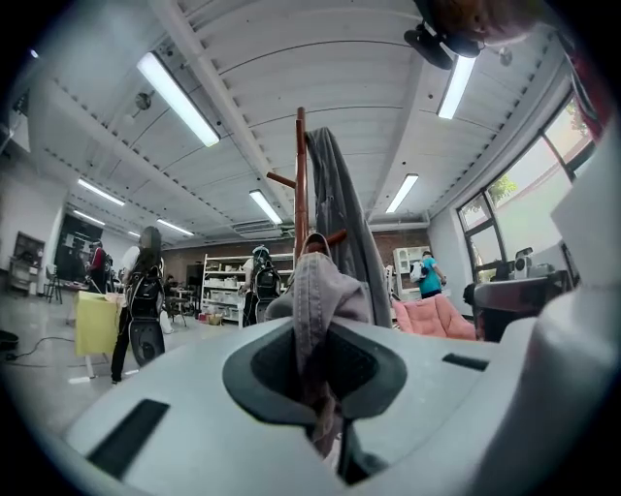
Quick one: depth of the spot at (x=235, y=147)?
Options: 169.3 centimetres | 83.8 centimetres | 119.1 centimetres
169.3 centimetres
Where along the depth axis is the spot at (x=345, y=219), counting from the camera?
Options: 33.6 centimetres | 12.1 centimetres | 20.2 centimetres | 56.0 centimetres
33.6 centimetres
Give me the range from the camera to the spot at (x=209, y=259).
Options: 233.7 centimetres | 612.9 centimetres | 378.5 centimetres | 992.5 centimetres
378.5 centimetres
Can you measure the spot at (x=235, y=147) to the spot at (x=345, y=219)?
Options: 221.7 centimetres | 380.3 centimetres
221.7 centimetres
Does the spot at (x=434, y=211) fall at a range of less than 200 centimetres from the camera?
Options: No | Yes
No
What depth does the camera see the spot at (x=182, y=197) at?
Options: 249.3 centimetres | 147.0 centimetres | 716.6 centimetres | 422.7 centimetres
249.3 centimetres
